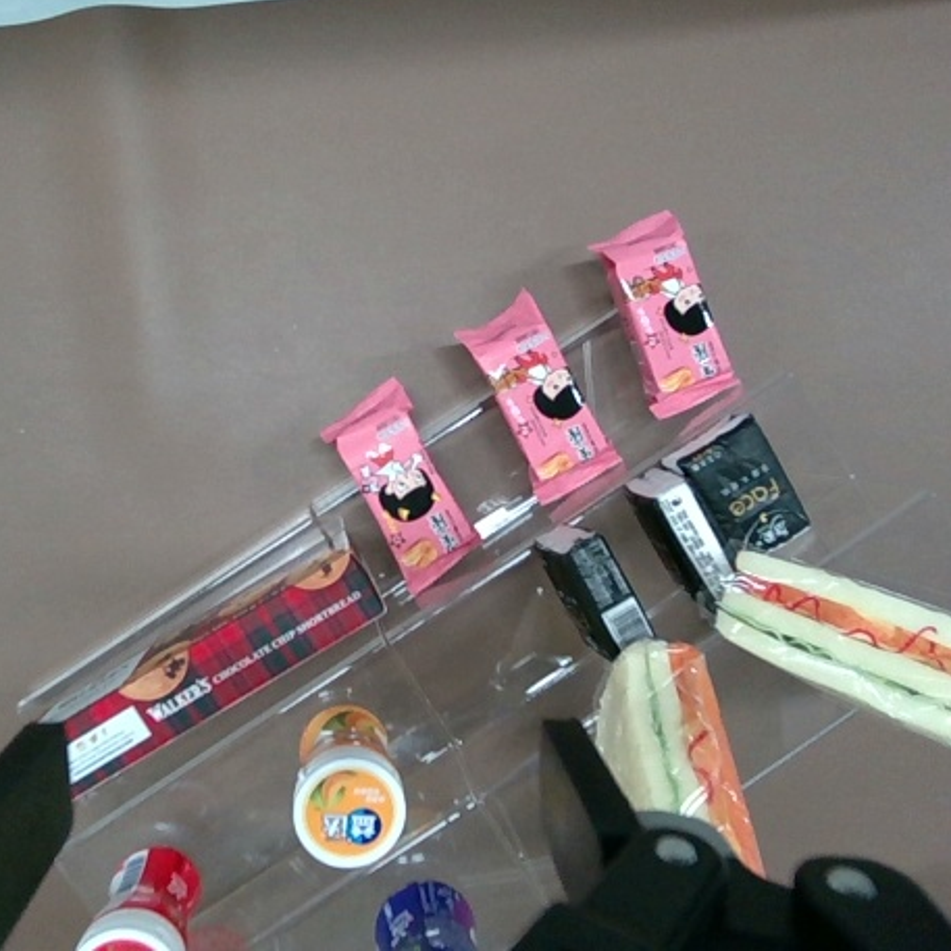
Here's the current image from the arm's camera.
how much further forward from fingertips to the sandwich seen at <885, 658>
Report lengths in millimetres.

196 mm

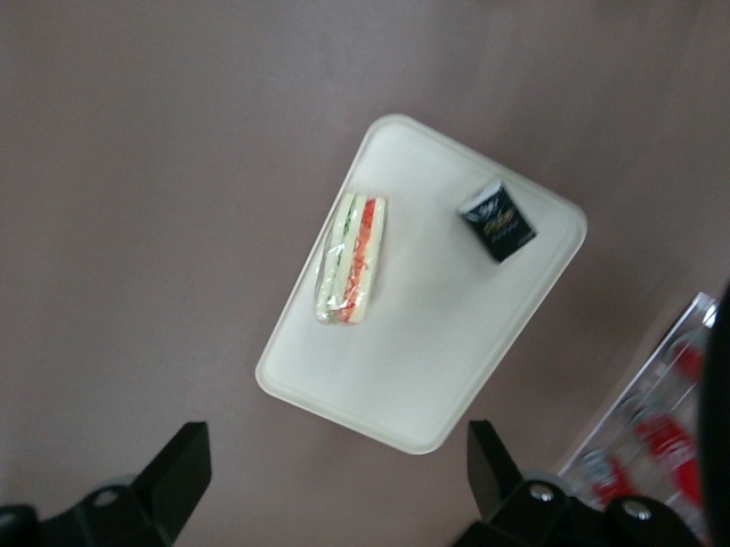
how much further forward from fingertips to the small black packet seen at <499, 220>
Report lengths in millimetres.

312 mm

